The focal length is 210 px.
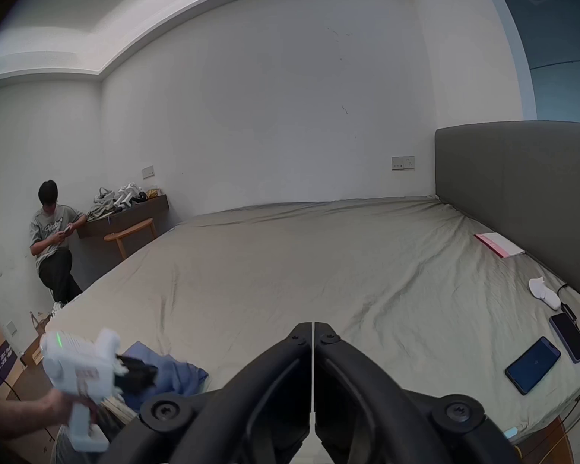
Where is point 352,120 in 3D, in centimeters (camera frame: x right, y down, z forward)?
(40.6, -75.2, 125.0)

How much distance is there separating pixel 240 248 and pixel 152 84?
5.872ft

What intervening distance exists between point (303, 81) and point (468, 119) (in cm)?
106.5

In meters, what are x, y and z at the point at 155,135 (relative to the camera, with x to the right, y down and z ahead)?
(-1.221, -0.847, 1.531)

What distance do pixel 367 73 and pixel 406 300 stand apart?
1421 millimetres

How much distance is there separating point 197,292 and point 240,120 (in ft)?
4.090

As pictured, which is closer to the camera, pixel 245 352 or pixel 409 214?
pixel 245 352

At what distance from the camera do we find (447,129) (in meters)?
0.940

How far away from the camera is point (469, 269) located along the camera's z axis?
1.611 ft

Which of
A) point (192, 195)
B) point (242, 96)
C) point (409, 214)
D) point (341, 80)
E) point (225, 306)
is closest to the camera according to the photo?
point (225, 306)

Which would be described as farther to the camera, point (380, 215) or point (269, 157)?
point (269, 157)

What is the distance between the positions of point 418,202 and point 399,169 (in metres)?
0.289

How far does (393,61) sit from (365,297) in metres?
1.526

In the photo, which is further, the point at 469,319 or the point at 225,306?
the point at 225,306

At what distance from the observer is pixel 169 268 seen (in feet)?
2.745

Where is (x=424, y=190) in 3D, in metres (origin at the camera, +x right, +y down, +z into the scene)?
(0.964, -0.310, 1.307)

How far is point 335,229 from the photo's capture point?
97.2cm

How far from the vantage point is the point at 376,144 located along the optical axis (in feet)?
4.185

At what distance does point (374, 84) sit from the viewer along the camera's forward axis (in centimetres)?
111.9

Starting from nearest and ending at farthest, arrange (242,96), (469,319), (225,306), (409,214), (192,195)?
1. (469,319)
2. (225,306)
3. (409,214)
4. (242,96)
5. (192,195)

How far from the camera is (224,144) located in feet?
4.817

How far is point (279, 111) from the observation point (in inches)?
51.86

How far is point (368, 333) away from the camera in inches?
15.45
